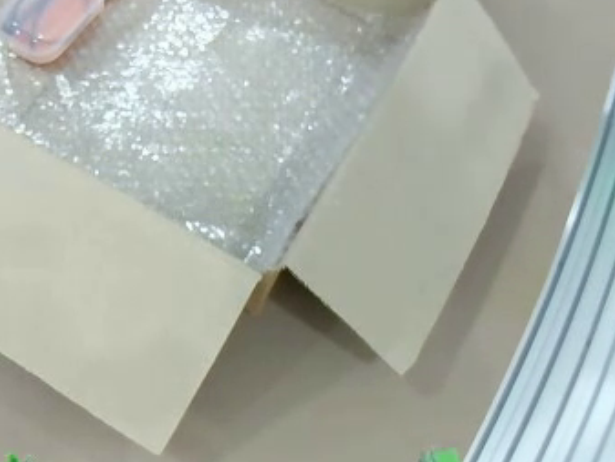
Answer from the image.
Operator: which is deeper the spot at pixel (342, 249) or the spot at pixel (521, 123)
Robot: From the camera's viewpoint, the farther of the spot at pixel (342, 249) and the spot at pixel (521, 123) is the spot at pixel (521, 123).
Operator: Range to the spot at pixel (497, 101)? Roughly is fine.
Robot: The camera is separated from the spot at pixel (497, 101) by 452 mm.
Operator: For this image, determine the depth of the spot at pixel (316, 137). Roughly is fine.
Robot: Seen from the camera, the spot at pixel (316, 137) lies at a depth of 466 mm.
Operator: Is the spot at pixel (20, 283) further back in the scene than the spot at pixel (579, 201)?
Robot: no
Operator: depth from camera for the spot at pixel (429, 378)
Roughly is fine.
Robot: The depth of the spot at pixel (429, 378) is 442 mm.
